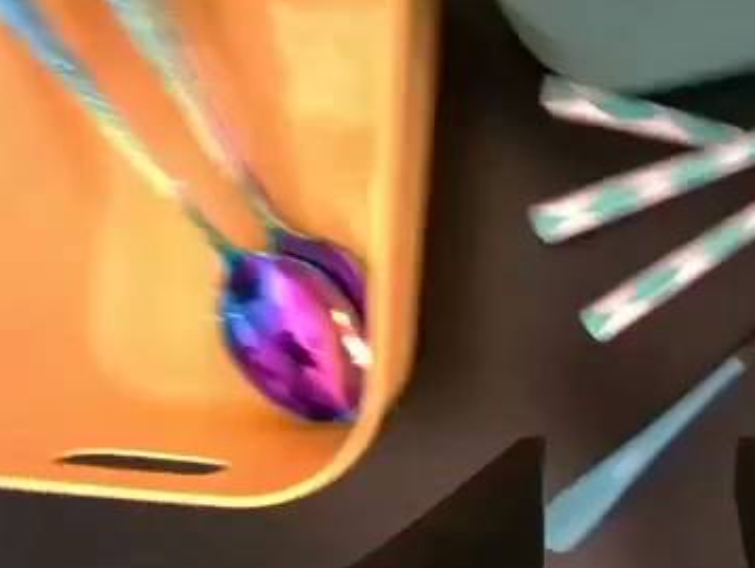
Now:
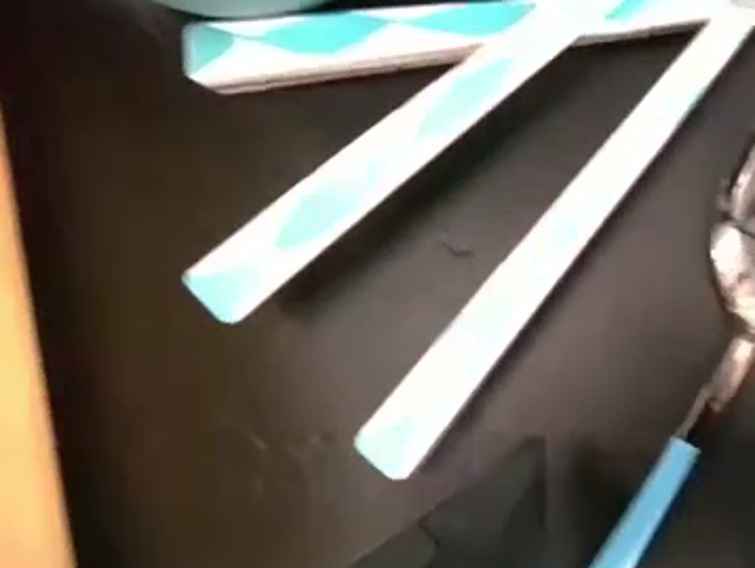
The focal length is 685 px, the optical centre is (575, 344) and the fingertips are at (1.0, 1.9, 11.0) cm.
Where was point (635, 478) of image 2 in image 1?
[707, 371]
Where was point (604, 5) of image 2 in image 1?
out of view
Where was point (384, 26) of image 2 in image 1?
[656, 114]
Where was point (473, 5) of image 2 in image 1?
[707, 120]
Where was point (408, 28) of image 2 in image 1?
[668, 120]
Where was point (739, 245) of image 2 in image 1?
out of view
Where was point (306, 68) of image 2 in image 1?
[609, 121]
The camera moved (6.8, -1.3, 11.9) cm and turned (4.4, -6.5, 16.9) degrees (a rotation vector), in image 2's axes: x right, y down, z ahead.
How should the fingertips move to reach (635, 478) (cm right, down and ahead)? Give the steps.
Match in image 1: (707, 371)
Lens distortion: small
Corrected for the turn = (707, 371) rotated by (-4.4, 6.5, -16.9) degrees = (799, 372)
Parallax in x = 799 - 635 = 164 px
Pixels from centre = 799 - 575 = 224 px
Depth = (focal length * move right - pixels from centre * move ahead) / parallax = (685 * 6.8 - 224 * 11.9) / 164 = (4658 - 2665.6) / 164 = 1992.4 / 164 = 12.1 cm
Right of the camera = (x - centre x) * depth / focal length = (635 - 575) * 12.1 / 685 = 1.1 cm
Down from the camera = (y - centre y) * depth / focal length = (478 - 344) * 12.1 / 685 = 2.4 cm
Offset = (right, down, depth) - fingertips = (1.1, 2.4, 12.1) - (1.0, 1.9, 11.0) = (0.1, 0.5, 1.1) cm
If I closed now, would that point be between the fingertips? maybe
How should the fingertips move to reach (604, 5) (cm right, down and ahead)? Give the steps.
Match in image 1: out of view, so can't triangulate
Estimated depth: about 11.4 cm
Right of the camera = (x - centre x) * depth / focal length = (604 - 575) * 11.4 / 685 = 0.5 cm
Down from the camera = (y - centre y) * depth / focal length = (5 - 344) * 11.4 / 685 = -5.6 cm
Offset = (right, down, depth) - fingertips = (0.5, -5.6, 11.4) - (1.0, 1.9, 11.0) = (-0.5, -7.5, 0.4) cm
If I closed now, would that point be between the fingertips? no
